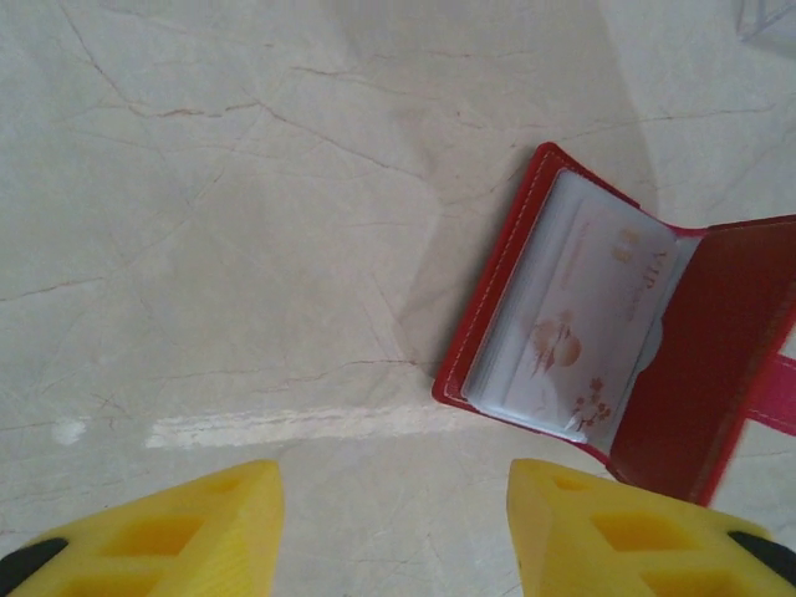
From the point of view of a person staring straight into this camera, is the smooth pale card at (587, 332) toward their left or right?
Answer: left
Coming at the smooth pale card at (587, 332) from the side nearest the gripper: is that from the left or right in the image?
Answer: left
